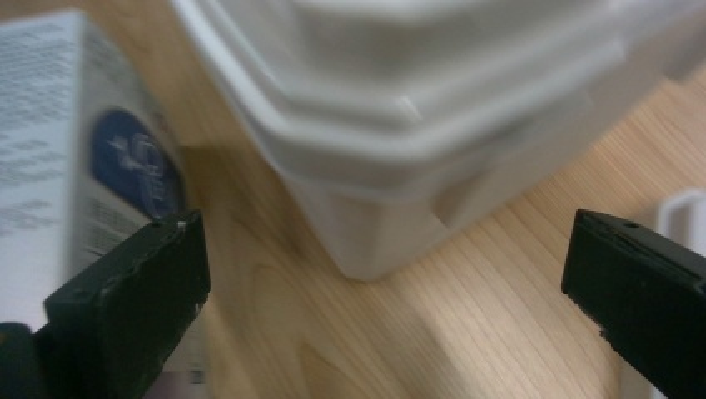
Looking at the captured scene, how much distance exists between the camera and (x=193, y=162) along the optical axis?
200 millimetres

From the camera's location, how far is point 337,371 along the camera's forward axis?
0.505 ft

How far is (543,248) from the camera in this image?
6.87 inches

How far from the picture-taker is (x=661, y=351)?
6.3 cm

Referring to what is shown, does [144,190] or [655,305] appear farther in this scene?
[144,190]

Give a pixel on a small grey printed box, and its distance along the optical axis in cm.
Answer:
[57,150], 10.1 cm

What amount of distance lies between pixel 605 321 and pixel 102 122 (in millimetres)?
152

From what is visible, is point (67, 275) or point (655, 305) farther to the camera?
point (67, 275)

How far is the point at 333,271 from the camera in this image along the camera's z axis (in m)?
0.172

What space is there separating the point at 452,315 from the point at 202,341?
0.364 ft

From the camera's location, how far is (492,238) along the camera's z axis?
177 mm

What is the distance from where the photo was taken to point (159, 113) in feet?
0.566

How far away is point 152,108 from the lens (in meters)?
0.164

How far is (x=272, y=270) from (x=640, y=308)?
0.142 meters

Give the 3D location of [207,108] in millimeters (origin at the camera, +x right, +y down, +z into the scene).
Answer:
(-87, -54, 217)

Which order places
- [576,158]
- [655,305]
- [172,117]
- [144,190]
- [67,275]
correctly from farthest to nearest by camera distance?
1. [172,117]
2. [576,158]
3. [144,190]
4. [67,275]
5. [655,305]

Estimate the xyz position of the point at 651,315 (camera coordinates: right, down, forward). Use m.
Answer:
(0.053, 0.021, 0.064)

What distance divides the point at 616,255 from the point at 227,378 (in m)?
0.150
